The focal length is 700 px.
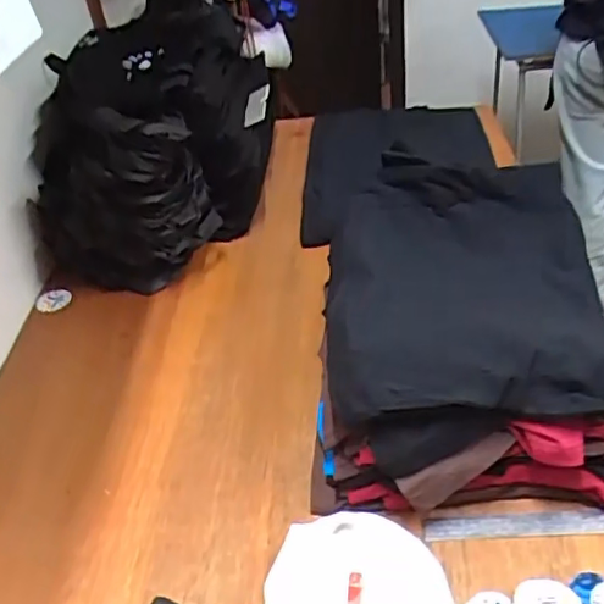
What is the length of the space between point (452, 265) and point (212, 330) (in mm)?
376

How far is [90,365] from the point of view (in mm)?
1030

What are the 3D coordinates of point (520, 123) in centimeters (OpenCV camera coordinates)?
(63.3, -51.7, 201.8)

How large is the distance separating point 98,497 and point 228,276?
17.16 inches

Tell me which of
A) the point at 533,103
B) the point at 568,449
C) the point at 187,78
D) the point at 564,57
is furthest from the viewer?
the point at 533,103

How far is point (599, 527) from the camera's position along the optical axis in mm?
775

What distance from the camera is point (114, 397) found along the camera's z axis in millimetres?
989

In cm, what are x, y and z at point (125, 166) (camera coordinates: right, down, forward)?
(-25.8, -19.7, 103.3)

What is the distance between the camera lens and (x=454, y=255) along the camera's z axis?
104.9 cm

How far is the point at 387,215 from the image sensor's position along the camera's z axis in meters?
1.076

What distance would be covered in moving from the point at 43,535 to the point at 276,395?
1.087ft

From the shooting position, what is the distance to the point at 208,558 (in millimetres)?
788

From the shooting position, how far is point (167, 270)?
1.176 meters

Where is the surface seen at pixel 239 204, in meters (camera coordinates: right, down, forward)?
(-0.111, -0.174, 1.257)

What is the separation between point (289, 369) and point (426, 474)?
0.324 metres

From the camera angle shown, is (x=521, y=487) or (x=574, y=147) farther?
(x=574, y=147)

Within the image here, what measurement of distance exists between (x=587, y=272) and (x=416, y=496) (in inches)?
16.01

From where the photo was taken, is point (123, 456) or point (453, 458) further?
point (123, 456)

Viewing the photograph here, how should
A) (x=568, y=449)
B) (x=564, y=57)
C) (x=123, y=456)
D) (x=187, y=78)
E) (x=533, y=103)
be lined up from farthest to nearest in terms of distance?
1. (x=533, y=103)
2. (x=564, y=57)
3. (x=187, y=78)
4. (x=123, y=456)
5. (x=568, y=449)

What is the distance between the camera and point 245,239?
50.12 inches

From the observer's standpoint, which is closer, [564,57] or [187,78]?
[187,78]

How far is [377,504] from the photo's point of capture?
80.3 cm

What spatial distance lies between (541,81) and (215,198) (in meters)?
1.284
